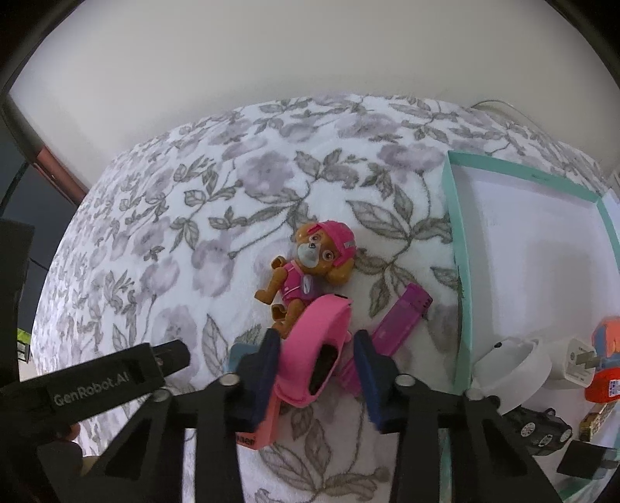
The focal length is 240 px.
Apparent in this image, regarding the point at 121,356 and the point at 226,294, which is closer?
the point at 121,356

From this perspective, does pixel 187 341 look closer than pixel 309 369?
No

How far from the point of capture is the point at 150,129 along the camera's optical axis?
1.436 feet

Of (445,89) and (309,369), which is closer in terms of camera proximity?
(309,369)

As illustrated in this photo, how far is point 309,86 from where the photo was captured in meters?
0.313

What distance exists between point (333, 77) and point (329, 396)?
1.390ft

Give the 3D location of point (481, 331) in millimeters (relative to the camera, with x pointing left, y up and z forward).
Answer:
(-113, -40, 129)

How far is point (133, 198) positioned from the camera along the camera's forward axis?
315 millimetres

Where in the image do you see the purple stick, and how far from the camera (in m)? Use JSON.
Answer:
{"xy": [399, 323], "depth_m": 0.140}

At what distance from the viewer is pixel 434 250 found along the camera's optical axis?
0.538 feet

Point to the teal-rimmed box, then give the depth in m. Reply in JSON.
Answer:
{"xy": [457, 248], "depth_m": 0.146}

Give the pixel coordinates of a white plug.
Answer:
(567,363)

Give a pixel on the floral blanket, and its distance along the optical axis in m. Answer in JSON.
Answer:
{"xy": [194, 232], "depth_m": 0.228}

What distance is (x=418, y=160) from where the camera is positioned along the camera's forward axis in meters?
0.203

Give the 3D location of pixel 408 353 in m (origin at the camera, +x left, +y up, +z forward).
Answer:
(-0.061, -0.052, 0.140)

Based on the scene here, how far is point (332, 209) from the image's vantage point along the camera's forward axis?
199 millimetres

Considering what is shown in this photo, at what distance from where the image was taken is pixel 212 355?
167 millimetres

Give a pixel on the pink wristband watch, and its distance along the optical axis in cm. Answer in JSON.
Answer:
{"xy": [316, 341], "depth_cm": 10.6}

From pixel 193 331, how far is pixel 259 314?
0.064 meters

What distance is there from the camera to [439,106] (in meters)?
0.240

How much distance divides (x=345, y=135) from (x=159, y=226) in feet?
0.831

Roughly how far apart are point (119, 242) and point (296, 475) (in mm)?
369
